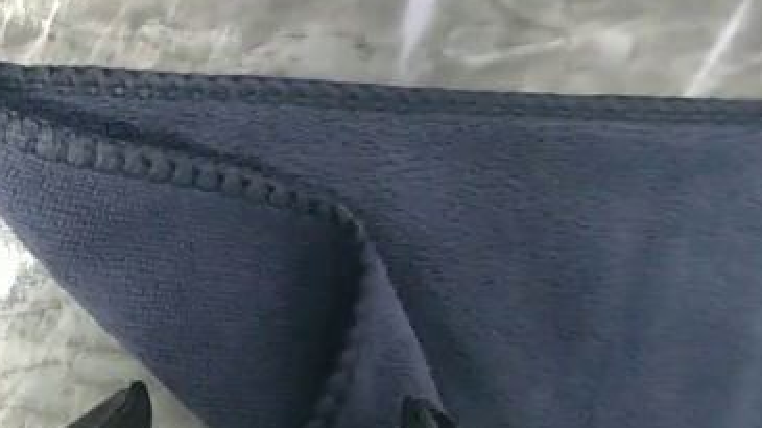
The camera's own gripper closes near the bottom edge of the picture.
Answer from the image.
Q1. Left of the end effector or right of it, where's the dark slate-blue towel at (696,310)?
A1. right

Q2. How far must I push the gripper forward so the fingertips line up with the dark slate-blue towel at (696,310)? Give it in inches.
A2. 1.4

